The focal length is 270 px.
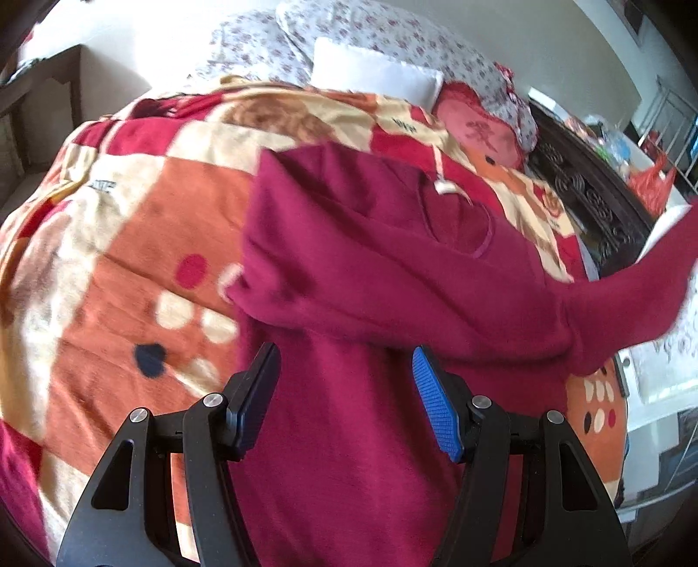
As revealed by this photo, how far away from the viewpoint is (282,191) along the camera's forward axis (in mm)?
208

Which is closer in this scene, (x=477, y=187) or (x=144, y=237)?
(x=144, y=237)

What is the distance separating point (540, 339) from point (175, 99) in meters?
0.686

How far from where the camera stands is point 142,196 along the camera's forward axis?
8.17 inches

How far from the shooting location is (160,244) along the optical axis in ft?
0.641

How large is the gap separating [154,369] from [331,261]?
155 millimetres

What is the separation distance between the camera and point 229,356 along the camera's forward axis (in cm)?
17.3

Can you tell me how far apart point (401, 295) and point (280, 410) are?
12.3 cm

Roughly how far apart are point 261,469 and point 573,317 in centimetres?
40.7

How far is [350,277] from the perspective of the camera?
0.204 m

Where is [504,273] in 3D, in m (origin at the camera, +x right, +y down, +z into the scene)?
(0.180, -0.014, 0.266)

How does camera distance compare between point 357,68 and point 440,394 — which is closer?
point 440,394

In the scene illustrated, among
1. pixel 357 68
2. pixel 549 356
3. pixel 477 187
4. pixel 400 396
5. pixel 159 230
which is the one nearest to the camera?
pixel 400 396

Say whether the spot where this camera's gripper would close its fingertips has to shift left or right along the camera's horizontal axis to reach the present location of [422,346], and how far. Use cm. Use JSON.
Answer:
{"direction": "right", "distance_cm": 3.4}

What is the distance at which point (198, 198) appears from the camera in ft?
0.743

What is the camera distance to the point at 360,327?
0.614 feet

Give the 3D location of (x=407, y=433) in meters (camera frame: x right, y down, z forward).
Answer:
(0.042, 0.100, 0.159)

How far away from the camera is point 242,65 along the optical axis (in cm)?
58.6

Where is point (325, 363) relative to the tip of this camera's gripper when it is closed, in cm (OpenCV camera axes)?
(-1.3, 1.8, 4.9)

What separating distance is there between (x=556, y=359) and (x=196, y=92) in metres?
0.728

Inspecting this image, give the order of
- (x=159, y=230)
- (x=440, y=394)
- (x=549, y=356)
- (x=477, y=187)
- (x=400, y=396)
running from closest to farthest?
1. (x=440, y=394)
2. (x=400, y=396)
3. (x=159, y=230)
4. (x=549, y=356)
5. (x=477, y=187)

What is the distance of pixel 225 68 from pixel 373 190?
80.2cm

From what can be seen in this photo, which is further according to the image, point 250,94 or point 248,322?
point 250,94

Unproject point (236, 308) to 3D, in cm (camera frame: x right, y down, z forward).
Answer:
(-8.1, 1.7, 18.9)

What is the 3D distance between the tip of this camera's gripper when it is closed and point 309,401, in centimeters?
5.8

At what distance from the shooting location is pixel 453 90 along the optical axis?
2.282 ft

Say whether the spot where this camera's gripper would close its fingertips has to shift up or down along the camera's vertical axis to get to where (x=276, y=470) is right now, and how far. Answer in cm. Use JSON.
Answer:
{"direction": "down", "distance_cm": 7.8}
